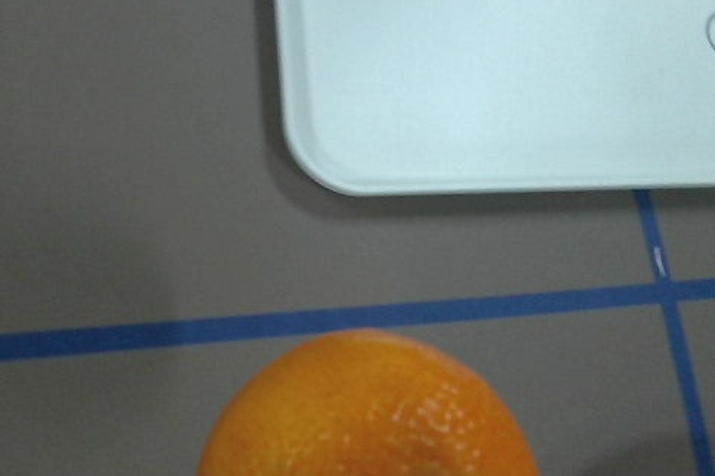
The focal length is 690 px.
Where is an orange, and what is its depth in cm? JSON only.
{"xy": [366, 451], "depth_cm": 12.4}
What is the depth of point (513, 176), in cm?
32.5
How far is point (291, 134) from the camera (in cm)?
29.2
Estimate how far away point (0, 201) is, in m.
0.266
